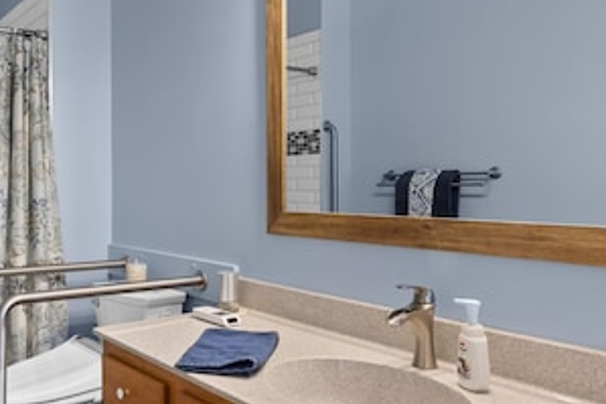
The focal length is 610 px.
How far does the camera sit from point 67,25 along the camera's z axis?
8.31 ft

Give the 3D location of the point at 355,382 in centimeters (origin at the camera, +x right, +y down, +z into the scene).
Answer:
(11, 41, 145)

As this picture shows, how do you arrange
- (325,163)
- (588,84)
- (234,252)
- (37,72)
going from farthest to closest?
(37,72), (234,252), (325,163), (588,84)

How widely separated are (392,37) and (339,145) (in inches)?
12.1

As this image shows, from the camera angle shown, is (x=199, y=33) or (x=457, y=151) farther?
(x=199, y=33)

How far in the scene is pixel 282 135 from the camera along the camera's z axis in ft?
6.03

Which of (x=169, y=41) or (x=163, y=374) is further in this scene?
(x=169, y=41)

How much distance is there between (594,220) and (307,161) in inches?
29.0

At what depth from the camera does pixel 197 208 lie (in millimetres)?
2189

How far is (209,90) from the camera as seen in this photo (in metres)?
2.11

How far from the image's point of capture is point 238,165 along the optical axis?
2.02 meters

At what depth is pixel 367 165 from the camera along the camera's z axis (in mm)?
1644

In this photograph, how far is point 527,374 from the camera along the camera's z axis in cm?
135

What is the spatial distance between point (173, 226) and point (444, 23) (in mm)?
1258

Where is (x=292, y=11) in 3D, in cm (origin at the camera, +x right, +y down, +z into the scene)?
(-4, -56, 180)

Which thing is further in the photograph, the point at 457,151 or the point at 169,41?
the point at 169,41

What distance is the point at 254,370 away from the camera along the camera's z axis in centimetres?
135

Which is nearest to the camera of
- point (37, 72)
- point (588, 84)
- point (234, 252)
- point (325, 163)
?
point (588, 84)

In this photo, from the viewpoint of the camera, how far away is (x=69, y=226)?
2.59 meters

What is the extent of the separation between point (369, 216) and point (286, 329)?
1.28 feet

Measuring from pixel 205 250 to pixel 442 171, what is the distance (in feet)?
3.16

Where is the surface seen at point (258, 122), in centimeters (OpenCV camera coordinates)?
(-15, -25, 193)

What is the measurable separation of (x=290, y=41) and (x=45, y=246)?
138cm
